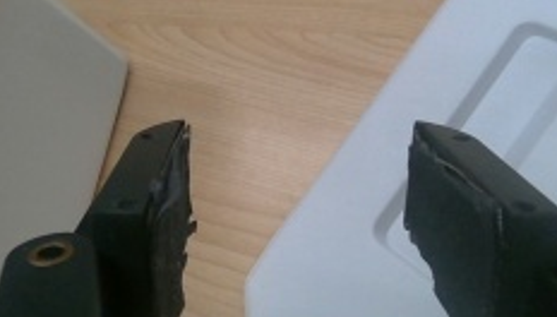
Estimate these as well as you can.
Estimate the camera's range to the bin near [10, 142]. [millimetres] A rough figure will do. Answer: 243
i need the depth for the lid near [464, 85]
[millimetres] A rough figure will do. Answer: 215
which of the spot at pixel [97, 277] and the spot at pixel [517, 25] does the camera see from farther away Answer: spot at pixel [517, 25]
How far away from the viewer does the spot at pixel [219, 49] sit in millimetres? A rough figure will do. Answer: 305
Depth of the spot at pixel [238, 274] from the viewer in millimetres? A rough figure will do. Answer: 259
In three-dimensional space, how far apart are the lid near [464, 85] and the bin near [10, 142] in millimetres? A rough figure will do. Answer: 207
